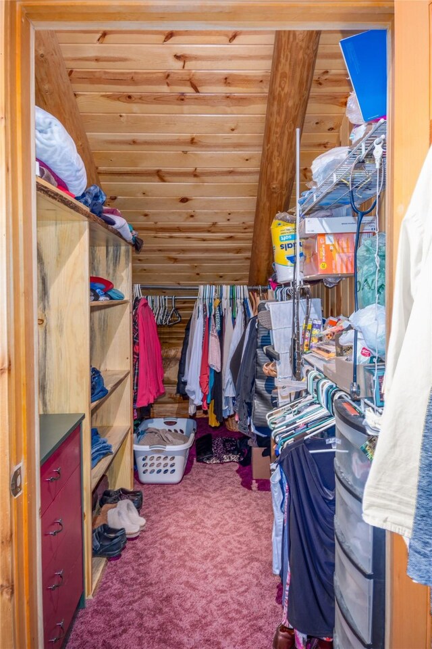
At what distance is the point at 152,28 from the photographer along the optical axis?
103 cm

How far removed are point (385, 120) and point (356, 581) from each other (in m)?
1.29

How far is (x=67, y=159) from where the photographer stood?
169cm

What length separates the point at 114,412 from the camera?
3078 mm

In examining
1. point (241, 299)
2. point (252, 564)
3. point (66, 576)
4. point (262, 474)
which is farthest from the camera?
point (241, 299)

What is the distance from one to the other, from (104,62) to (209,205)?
119 cm

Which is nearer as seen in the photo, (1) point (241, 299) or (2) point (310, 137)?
(2) point (310, 137)

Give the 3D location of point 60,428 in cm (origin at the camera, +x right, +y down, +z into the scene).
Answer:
(-67, 45, 180)

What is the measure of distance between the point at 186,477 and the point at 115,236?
2022mm

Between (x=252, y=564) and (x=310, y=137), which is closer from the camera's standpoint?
(x=252, y=564)

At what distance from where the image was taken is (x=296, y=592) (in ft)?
4.84

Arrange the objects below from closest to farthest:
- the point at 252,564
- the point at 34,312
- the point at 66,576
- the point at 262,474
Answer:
the point at 34,312 → the point at 66,576 → the point at 252,564 → the point at 262,474

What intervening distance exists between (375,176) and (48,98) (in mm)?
1938

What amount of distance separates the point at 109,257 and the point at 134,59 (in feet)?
4.06

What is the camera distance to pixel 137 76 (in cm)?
244

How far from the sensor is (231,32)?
221 cm

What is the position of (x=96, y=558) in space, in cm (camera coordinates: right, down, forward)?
(-67, 130, 235)

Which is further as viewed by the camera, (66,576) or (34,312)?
(66,576)

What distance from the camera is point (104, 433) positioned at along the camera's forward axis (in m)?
2.95

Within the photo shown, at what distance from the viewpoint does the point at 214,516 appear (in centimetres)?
281

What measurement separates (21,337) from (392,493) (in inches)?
33.3

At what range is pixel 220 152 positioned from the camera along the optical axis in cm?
288

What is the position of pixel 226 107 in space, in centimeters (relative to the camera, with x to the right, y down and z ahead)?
(7, -135, 262)
